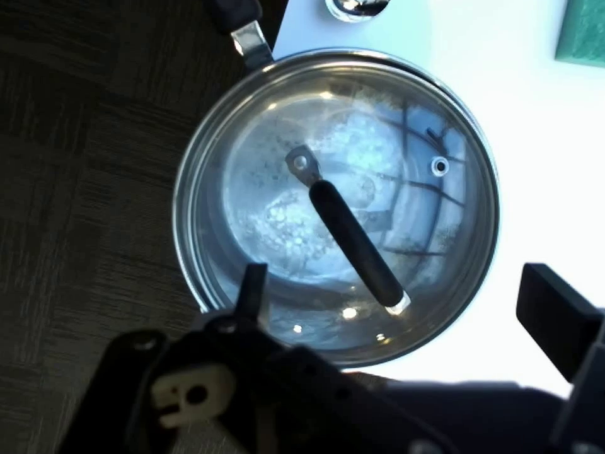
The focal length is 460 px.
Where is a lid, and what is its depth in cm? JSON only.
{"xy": [347, 104], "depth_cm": 29.7}
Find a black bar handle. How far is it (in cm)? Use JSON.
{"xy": [336, 216], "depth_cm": 20.9}
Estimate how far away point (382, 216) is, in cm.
33.7
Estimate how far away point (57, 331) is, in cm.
95.4
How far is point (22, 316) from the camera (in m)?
0.938
